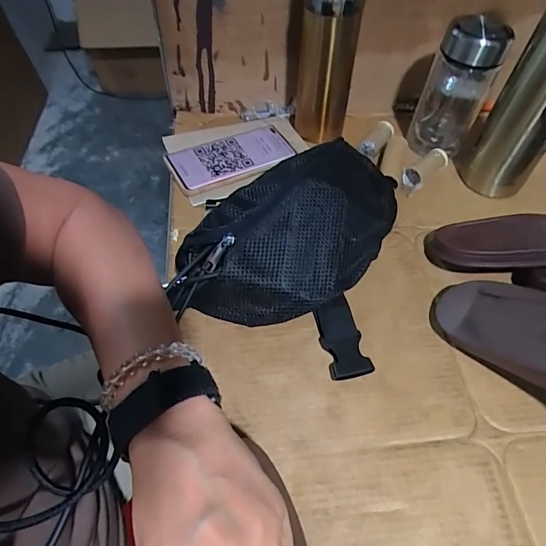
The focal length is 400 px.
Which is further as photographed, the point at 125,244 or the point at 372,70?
the point at 372,70

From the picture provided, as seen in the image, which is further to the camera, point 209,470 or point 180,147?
point 180,147

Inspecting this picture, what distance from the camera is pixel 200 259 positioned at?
38.7 cm

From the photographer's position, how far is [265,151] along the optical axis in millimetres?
544

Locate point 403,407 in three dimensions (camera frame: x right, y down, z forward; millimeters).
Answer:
(115, 119, 358)

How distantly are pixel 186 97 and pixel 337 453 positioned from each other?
510 millimetres

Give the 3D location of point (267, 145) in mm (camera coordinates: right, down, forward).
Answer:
(-8, -174, 553)

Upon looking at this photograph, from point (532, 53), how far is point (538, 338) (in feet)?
0.991

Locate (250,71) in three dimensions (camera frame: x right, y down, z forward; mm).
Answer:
(-32, -286, 574)

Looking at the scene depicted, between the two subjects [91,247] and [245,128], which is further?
[245,128]

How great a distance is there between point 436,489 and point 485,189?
15.19 inches

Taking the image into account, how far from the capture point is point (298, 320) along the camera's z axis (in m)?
0.404

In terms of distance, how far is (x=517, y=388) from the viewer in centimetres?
37.3

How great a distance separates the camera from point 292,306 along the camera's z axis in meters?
0.384

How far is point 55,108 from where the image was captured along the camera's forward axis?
2.006 metres

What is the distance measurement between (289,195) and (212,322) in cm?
14.6

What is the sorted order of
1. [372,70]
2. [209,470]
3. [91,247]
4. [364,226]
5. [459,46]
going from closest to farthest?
1. [209,470]
2. [91,247]
3. [364,226]
4. [459,46]
5. [372,70]

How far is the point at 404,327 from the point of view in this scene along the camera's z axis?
0.404 meters

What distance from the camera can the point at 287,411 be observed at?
352mm

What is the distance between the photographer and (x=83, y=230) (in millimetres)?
310

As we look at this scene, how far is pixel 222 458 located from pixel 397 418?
0.203 meters

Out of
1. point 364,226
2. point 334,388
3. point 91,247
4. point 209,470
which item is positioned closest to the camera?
point 209,470

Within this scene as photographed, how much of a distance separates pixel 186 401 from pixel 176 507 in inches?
2.13
